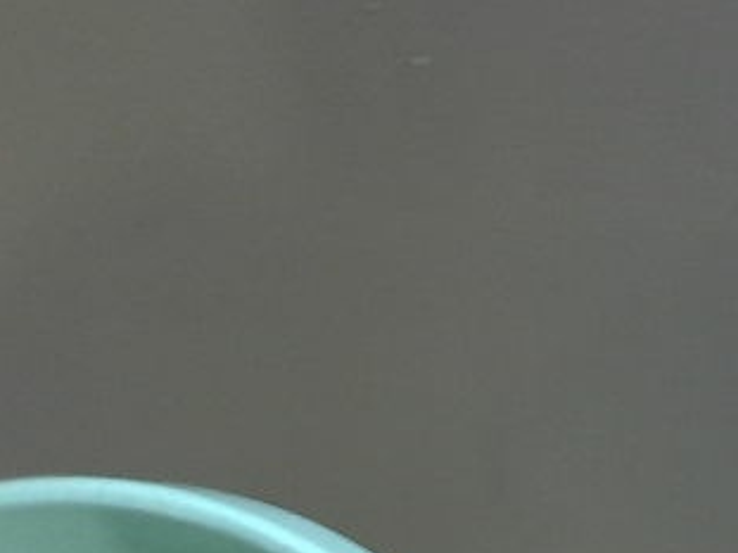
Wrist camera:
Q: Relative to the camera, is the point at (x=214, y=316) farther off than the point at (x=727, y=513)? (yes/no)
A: yes
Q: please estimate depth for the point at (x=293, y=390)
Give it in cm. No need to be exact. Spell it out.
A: twenty-four centimetres
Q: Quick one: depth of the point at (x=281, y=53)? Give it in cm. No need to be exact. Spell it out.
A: twenty-four centimetres
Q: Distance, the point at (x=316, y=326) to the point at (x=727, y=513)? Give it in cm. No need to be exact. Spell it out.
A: nine centimetres
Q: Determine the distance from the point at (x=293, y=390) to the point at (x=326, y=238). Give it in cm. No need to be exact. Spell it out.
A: three centimetres
